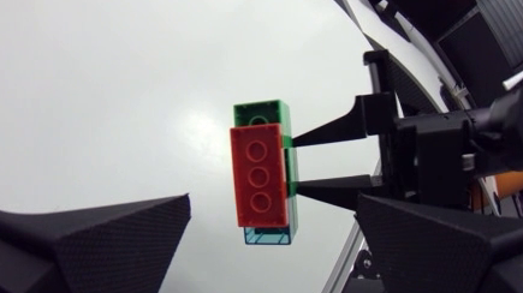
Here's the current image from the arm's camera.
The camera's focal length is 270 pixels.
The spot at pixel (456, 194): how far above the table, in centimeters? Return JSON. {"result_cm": 25.8}
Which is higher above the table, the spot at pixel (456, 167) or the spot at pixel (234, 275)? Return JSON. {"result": "spot at pixel (456, 167)"}
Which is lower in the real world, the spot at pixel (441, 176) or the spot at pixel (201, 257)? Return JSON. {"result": "spot at pixel (201, 257)"}
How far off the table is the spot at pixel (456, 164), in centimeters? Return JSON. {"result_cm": 26.5}
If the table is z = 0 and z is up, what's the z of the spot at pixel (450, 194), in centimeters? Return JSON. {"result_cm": 25.5}
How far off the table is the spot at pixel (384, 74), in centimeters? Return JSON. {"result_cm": 23.5}
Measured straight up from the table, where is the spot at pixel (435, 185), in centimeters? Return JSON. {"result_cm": 24.9}
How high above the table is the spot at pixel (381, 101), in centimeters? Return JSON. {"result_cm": 22.8}
